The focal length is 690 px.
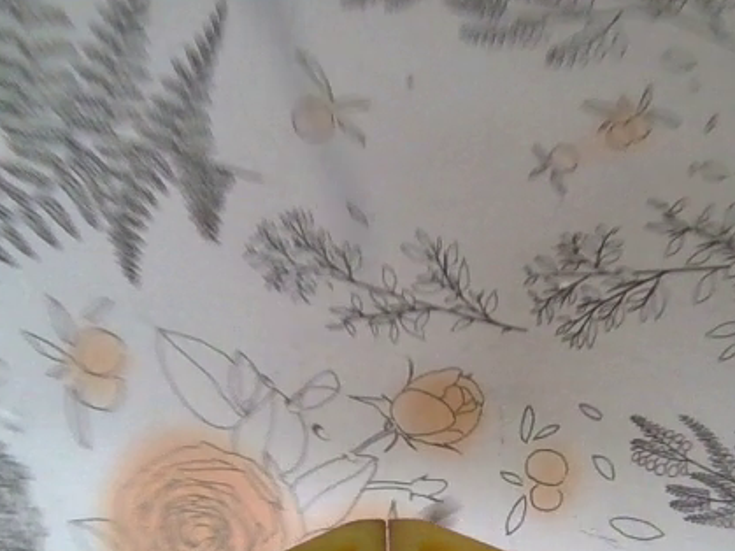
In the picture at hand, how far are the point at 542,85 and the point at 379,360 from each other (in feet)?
0.217

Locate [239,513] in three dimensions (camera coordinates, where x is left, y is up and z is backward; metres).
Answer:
(0.027, -0.051, -0.145)

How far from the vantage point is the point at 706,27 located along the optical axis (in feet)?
0.457

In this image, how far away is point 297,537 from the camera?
5.70 inches

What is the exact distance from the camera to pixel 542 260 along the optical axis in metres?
0.141

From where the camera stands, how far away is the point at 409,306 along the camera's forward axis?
143 millimetres

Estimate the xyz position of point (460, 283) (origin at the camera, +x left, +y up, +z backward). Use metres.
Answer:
(-0.019, -0.002, -0.142)

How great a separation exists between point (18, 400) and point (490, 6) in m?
0.130

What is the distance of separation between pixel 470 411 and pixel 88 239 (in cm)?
8.8

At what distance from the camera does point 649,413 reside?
14.1 cm

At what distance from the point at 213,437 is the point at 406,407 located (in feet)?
0.136

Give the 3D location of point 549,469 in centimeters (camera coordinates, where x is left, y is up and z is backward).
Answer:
(-3.8, -4.1, -14.2)

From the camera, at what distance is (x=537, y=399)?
0.466 feet

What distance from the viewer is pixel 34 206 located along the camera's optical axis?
5.75 inches

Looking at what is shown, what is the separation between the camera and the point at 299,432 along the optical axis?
144mm

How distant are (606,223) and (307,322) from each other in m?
0.065

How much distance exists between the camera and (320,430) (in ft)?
0.473
